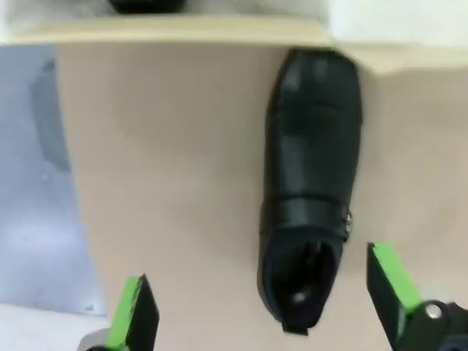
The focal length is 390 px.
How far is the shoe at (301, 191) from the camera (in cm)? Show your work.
True size ≈ 7.3 cm
Edges: (264, 189), (349, 194)
Size in pixels = √((349 − 264)² + (194 − 189)²) = 85 px
Depth = focal length × true size / size in pixels = 390 × 7.3 / 85 = 33.5 cm
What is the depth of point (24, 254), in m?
1.52
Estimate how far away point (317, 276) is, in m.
0.37
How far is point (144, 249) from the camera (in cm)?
41.5
